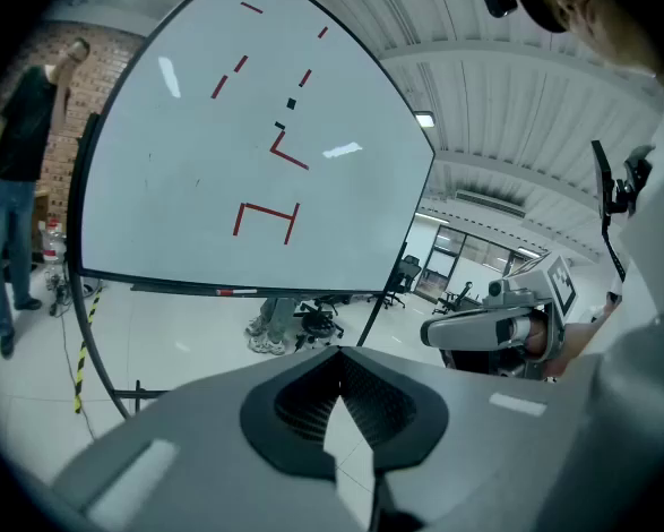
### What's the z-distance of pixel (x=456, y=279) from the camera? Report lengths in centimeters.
435.3 centimeters.

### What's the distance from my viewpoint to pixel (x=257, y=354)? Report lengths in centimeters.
127.0 centimeters.

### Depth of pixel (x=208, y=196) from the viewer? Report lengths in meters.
0.320 meters.

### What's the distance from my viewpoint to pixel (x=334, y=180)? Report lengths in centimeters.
50.0 centimeters.

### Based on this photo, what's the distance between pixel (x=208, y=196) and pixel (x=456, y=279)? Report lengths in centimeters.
567.5 centimeters.

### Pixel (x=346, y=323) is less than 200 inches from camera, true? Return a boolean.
True

